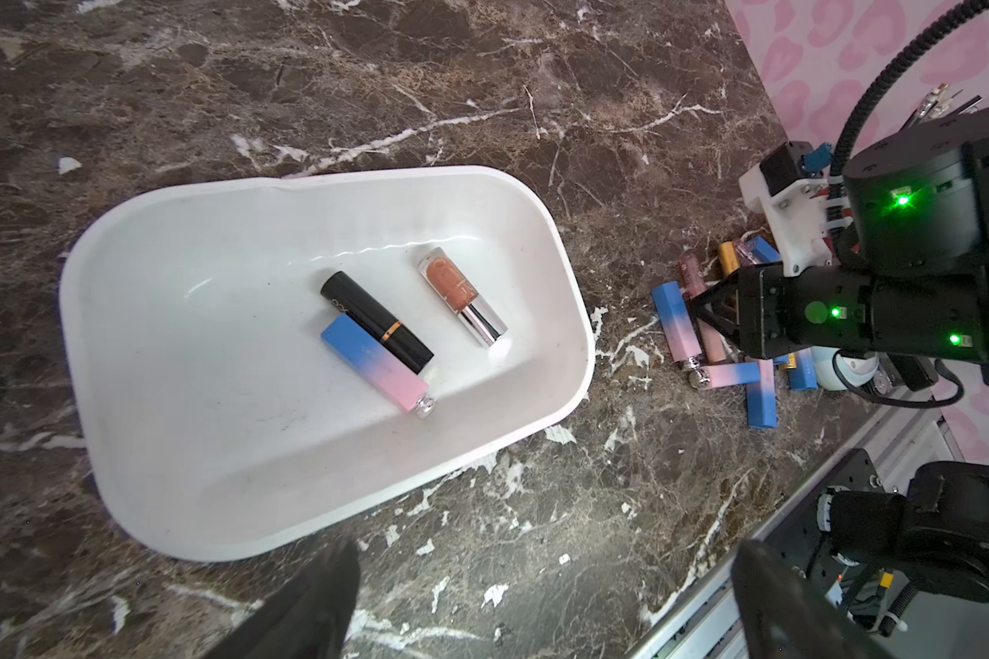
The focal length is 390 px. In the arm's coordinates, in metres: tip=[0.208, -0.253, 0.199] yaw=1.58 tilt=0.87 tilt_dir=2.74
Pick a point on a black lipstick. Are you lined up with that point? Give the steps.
Black lipstick: pixel (377, 320)
Going straight down, the gripper lands at: (421, 502)
Offset right in the image ≈ -0.041 m
Offset up in the image ≈ 0.105 m
Image right, in the arm's axes = (cos(yaw), sin(yaw)) = (cos(1.58), sin(1.58)) = (-0.009, 1.000)
Image up, in the arm's axes = (-sin(yaw), cos(yaw)) = (-1.000, -0.009)
Move = offset right × image right + offset up × image up = -0.041 × (-0.009, 1.000) + 0.105 × (-1.000, -0.009) = (-0.105, -0.042) m
New position = tip + move = (0.208, -0.253) + (-0.105, -0.042) = (0.103, -0.295) m
Length of the move = √((-0.105)² + (-0.042)²) = 0.113 m
Lined up (within 0.02 m)? 0.113 ≥ 0.02, so no
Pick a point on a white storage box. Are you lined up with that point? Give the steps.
White storage box: pixel (570, 279)
Going straight down, the gripper lands at: (421, 502)
Offset right in the image ≈ 0.074 m
Offset up in the image ≈ 0.135 m
Image right, in the arm's axes = (cos(yaw), sin(yaw)) = (cos(1.58), sin(1.58)) = (-0.009, 1.000)
Image up, in the arm's axes = (-sin(yaw), cos(yaw)) = (-1.000, -0.009)
Move = offset right × image right + offset up × image up = 0.074 × (-0.009, 1.000) + 0.135 × (-1.000, -0.009) = (-0.136, 0.073) m
New position = tip + move = (0.208, -0.253) + (-0.136, 0.073) = (0.072, -0.180) m
Length of the move = √((-0.136)² + 0.073²) = 0.154 m
Lined up (within 0.02 m)? 0.154 ≥ 0.02, so no
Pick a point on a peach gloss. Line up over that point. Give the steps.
Peach gloss: pixel (463, 297)
Going straight down, the gripper lands at: (421, 502)
Offset right in the image ≈ 0.013 m
Offset up in the image ≈ 0.129 m
Image right, in the arm's axes = (cos(yaw), sin(yaw)) = (cos(1.58), sin(1.58)) = (-0.009, 1.000)
Image up, in the arm's axes = (-sin(yaw), cos(yaw)) = (-1.000, -0.009)
Move = offset right × image right + offset up × image up = 0.013 × (-0.009, 1.000) + 0.129 × (-1.000, -0.009) = (-0.129, 0.012) m
New position = tip + move = (0.208, -0.253) + (-0.129, 0.012) = (0.079, -0.241) m
Length of the move = √((-0.129)² + 0.012²) = 0.130 m
Lined up to begin with (within 0.02 m)? 0.130 ≥ 0.02, so no
